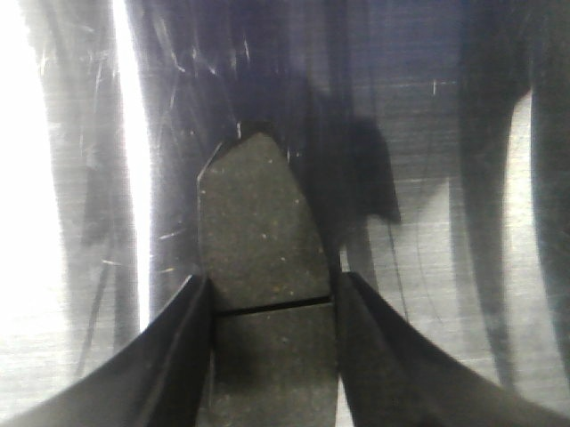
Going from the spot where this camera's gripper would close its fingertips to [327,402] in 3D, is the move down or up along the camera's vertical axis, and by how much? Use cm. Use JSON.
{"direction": "down", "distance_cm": 2.4}

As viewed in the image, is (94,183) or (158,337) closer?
(158,337)

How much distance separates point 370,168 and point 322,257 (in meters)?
0.034

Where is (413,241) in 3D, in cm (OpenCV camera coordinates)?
(4.4, 1.5, 13.9)

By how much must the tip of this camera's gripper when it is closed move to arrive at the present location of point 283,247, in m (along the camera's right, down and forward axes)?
(0.002, -0.016, -0.007)

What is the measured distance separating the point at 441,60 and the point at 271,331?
0.302ft

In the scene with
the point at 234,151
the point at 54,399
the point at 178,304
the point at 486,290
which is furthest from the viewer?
the point at 486,290

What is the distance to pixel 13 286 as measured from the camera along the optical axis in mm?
133

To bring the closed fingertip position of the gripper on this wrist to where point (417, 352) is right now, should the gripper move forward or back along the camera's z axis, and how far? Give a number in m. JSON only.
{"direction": "back", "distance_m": 0.041}

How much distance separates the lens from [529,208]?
141 millimetres

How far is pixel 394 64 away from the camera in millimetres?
131

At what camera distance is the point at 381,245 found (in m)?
0.139

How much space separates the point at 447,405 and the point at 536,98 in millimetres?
108

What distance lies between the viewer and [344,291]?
0.355ft

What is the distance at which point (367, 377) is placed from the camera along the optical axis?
3.51 inches

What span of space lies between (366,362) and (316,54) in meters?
0.085

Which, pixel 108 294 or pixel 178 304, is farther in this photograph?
pixel 108 294

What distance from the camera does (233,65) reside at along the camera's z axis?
0.419 feet

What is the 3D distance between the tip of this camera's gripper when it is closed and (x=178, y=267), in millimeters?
34

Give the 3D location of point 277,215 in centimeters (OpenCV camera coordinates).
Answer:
(0.1, 0.6, 11.4)

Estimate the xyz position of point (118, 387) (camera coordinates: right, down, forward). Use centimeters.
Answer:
(-2.4, 3.0, 6.8)

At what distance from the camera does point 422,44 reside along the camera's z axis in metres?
0.130

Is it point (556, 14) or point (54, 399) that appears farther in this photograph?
point (556, 14)

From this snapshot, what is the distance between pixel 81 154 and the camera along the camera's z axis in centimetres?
12.9

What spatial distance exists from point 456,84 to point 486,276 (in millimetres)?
62

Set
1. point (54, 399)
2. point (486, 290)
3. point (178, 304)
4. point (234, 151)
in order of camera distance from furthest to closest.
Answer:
point (486, 290) → point (234, 151) → point (178, 304) → point (54, 399)

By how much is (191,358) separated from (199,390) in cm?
1.5
